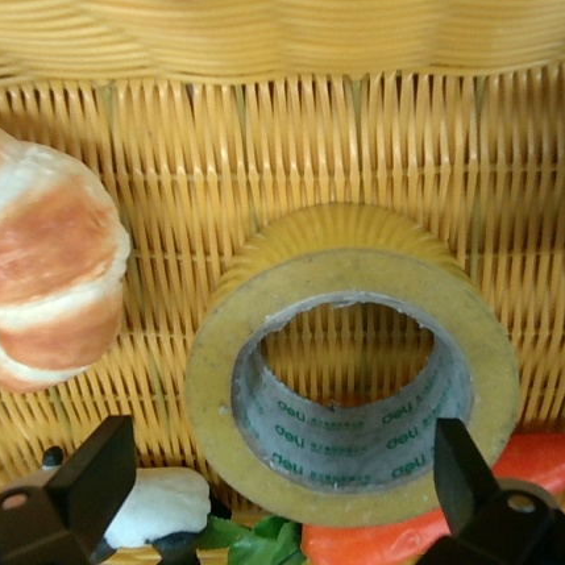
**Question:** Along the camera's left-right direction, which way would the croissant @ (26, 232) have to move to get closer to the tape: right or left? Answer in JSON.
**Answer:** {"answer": "right"}

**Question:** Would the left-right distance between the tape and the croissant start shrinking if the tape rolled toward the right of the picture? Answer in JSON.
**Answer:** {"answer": "no"}

